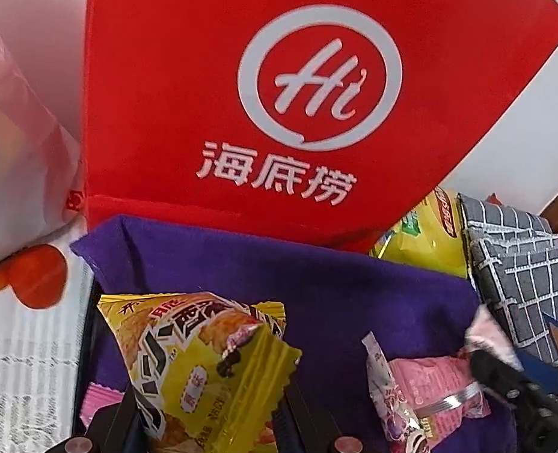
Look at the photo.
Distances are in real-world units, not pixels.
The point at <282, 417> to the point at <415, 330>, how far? 0.252 meters
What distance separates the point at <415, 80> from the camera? 0.176 meters
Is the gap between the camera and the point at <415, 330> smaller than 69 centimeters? yes
